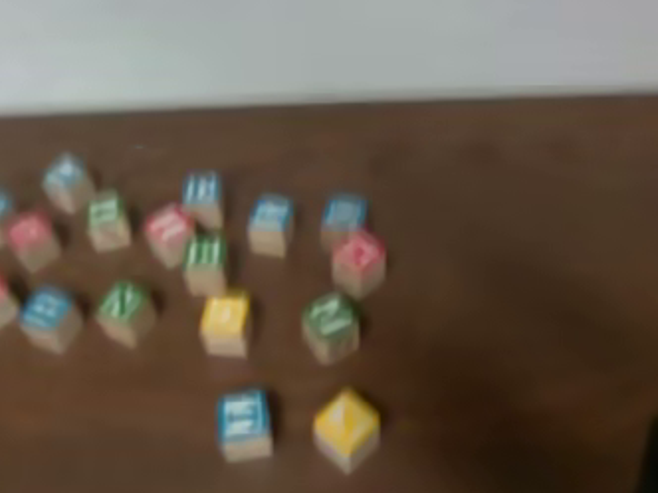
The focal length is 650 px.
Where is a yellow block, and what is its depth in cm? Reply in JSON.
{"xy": [345, 428], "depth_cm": 39.3}
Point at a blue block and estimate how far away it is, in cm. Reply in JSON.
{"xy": [246, 420], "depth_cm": 40.2}
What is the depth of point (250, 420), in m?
0.40
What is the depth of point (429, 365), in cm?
45.0
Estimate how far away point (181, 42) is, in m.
0.60
